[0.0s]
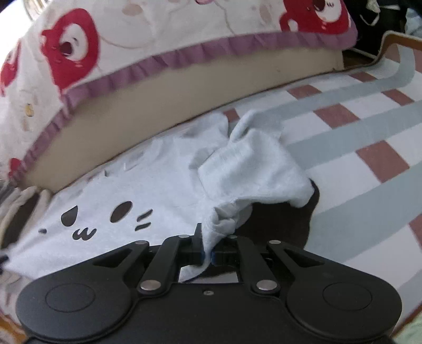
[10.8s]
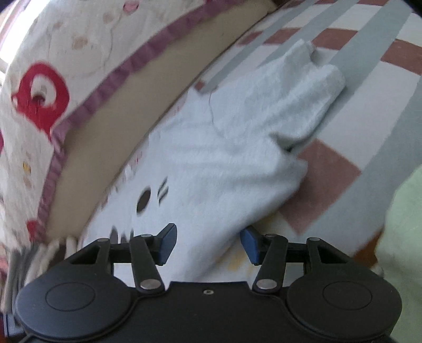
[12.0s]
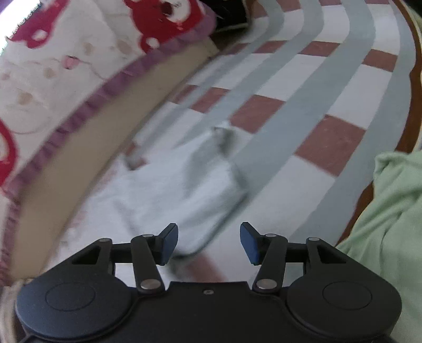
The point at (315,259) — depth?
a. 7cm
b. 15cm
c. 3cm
a
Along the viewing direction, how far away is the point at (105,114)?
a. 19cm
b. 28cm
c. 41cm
c
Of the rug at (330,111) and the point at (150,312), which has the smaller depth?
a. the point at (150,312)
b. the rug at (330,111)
a
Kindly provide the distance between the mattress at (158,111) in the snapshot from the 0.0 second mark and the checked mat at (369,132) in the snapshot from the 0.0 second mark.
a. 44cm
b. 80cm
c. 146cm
a
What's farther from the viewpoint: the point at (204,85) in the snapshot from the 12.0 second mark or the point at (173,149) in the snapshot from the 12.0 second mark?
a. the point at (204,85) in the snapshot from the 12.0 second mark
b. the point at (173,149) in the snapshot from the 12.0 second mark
a
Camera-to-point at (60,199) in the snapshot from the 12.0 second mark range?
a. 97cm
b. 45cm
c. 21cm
b
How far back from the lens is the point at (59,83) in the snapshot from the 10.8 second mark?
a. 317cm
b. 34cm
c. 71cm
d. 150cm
b
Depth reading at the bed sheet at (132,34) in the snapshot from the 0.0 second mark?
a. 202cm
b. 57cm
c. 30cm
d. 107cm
c
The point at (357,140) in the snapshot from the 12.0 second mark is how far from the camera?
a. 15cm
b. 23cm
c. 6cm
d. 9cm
a
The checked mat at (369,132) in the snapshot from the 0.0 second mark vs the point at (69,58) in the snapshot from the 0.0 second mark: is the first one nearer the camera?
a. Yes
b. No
a
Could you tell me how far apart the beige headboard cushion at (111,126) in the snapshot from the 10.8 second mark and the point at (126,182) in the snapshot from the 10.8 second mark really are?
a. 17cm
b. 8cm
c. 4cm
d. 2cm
a
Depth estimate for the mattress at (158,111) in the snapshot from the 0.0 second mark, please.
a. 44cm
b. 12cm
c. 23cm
a
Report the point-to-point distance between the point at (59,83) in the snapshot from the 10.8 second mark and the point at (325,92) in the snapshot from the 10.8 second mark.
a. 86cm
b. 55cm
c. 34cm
b
